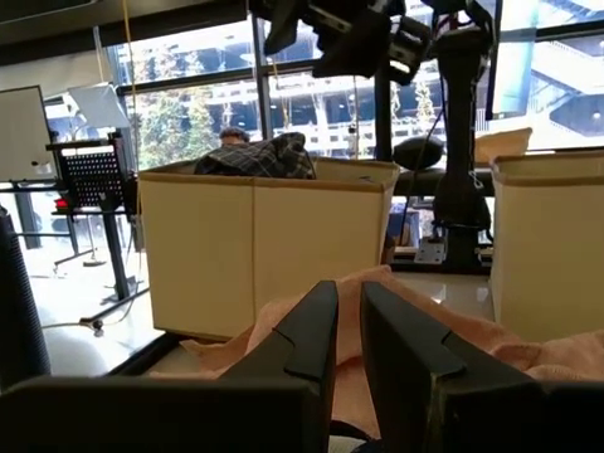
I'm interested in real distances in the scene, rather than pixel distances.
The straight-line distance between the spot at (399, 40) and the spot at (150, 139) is 137.8 inches.
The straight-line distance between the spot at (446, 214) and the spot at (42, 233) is 144.0 inches.
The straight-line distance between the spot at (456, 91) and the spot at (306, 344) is 27.6 inches.
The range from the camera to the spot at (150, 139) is 138.7 inches.
